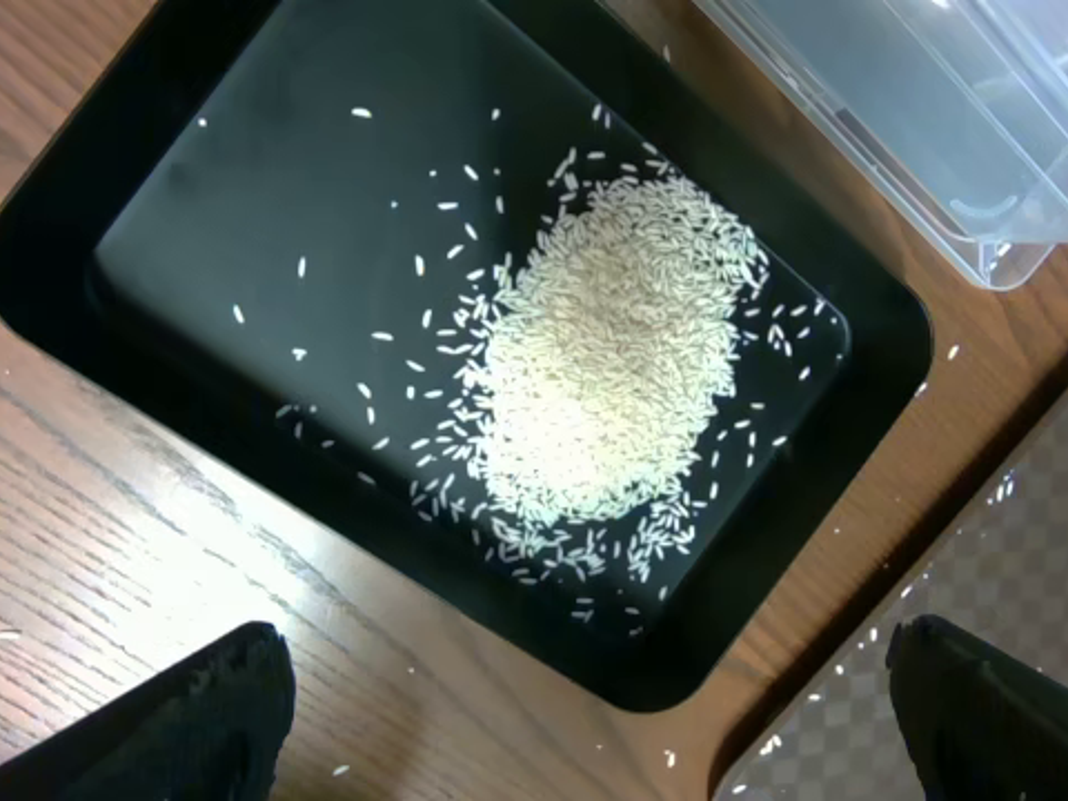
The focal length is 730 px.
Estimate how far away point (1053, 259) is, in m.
0.323
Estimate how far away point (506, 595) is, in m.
0.285
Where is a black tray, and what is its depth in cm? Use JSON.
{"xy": [212, 174], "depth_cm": 24.6}
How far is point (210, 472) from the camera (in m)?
0.262
